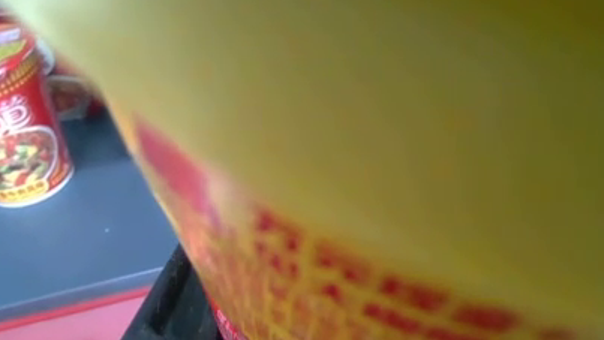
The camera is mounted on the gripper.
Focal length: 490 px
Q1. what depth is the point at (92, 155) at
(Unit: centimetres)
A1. About 40.3 centimetres

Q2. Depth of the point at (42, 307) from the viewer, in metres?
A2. About 0.293 metres

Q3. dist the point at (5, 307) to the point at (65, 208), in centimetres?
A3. About 8.7 centimetres

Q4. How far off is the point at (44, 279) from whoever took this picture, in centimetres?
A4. About 30.7 centimetres

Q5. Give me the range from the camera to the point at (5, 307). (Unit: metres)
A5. About 0.288 metres

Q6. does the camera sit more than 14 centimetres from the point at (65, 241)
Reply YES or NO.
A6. YES

